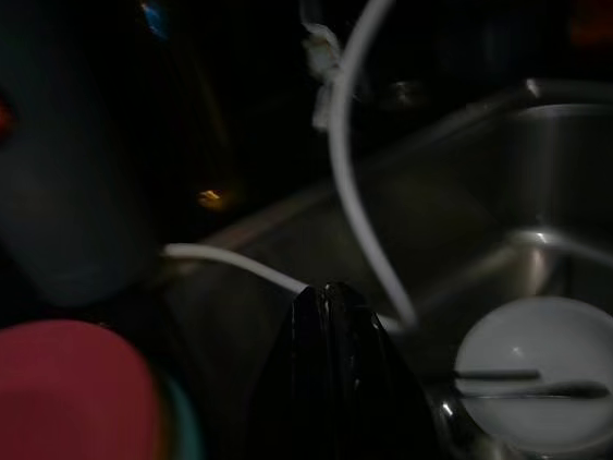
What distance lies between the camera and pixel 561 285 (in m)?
0.558

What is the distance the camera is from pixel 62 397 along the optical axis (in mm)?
226

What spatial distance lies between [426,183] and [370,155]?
78 millimetres

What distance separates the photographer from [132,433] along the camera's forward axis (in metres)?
0.192

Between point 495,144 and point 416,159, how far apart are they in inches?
4.74

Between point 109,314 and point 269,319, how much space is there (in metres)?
0.152

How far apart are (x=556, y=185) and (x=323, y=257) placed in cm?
32.2

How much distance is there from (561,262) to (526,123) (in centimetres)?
18.5

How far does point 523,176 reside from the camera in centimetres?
57.3

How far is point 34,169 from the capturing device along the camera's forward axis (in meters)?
0.297

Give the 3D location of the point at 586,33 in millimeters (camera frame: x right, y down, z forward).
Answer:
(346, -243, 566)

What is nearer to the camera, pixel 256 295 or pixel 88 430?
pixel 88 430

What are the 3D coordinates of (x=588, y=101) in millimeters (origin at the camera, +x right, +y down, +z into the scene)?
(321, -146, 519)

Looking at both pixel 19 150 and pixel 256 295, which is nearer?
pixel 19 150

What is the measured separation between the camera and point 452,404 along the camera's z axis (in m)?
0.454

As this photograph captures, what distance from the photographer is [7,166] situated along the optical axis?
289 millimetres

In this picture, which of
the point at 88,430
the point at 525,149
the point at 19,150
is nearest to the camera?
the point at 88,430

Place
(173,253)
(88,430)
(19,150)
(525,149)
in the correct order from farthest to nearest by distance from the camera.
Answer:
(525,149) → (173,253) → (19,150) → (88,430)

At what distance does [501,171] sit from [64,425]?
0.534 m

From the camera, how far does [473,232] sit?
59.3 centimetres

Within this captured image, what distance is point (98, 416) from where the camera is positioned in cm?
20.7

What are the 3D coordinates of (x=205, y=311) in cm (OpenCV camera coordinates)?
(-8.8, 7.1, 38.5)
